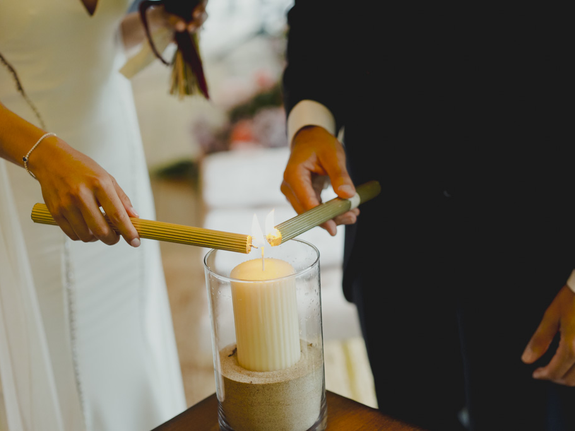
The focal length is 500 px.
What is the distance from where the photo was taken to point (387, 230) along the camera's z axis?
1.04 meters

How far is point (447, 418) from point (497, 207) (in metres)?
0.53

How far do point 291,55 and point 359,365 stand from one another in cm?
149

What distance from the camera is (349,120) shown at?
1098mm

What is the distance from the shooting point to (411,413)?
113 cm

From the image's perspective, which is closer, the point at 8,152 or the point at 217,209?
the point at 8,152

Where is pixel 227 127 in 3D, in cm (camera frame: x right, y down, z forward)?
(-40, -59, 336)

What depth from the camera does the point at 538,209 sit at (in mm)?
837

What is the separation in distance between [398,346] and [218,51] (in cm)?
267

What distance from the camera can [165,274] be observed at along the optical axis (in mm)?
2998

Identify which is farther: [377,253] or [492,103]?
[377,253]

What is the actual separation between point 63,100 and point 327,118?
22.3 inches

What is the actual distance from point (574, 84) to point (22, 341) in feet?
3.48

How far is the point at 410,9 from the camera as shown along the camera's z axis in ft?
2.96

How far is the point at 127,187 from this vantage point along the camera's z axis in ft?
3.94

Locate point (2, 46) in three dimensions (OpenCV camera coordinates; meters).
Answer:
(-0.57, -0.34, 1.00)

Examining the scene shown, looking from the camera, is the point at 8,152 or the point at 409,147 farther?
the point at 409,147

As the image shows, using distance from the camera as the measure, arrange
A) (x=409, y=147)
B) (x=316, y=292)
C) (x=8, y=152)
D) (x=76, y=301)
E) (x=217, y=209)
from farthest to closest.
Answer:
(x=217, y=209) → (x=76, y=301) → (x=409, y=147) → (x=8, y=152) → (x=316, y=292)

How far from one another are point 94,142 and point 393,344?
0.80m

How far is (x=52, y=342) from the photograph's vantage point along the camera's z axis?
44.3 inches

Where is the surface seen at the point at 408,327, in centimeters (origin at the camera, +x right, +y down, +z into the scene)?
(26, 24, 107)

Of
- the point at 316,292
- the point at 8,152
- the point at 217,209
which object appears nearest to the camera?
the point at 316,292

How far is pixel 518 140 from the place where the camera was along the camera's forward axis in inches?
32.4
